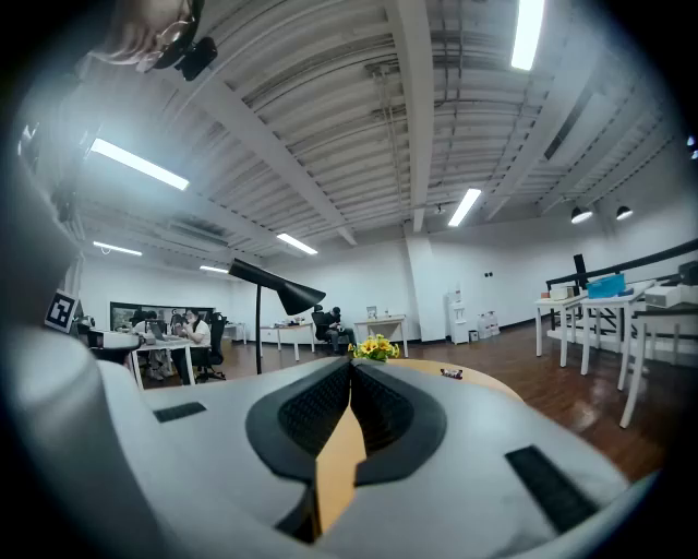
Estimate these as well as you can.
In this photo, of the spot at (498, 341) and the spot at (375, 229), the more distant one is the spot at (375, 229).
The estimated depth of the spot at (316, 273) from the camera is 4.53 meters.
In this image, the depth of the spot at (373, 272) is roughly 4.06 meters.
From the lens, the spot at (341, 128) is about 1.44 meters away.
Taking depth into account, the spot at (442, 144) and the spot at (341, 128) are 1.30 meters apart.
From the lens, the spot at (200, 301) is about 4.25 meters away.
The range from the camera to the spot at (442, 144) is 1.63 meters.
